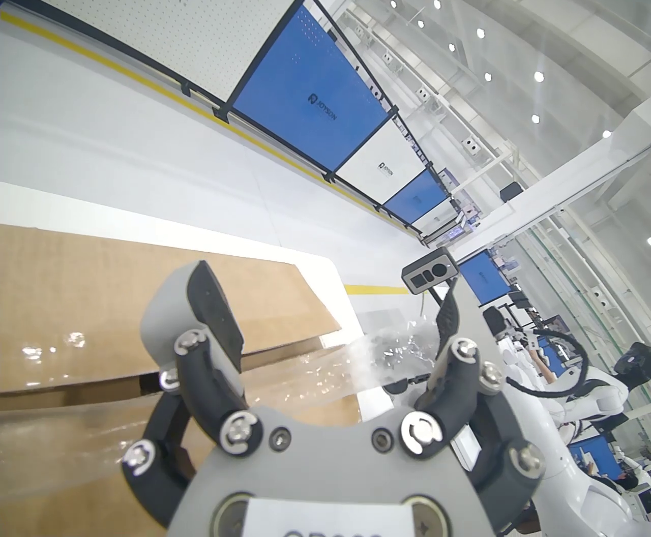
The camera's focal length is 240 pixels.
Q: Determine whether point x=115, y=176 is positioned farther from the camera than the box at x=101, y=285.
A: yes
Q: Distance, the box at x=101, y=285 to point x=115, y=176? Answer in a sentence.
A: The actual distance between the box at x=101, y=285 and point x=115, y=176 is close to 137.7 cm.
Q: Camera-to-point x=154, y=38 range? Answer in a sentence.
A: The depth of point x=154, y=38 is 149.0 cm.
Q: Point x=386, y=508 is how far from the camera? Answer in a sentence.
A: Measured from the camera, point x=386, y=508 is 4.5 cm away.
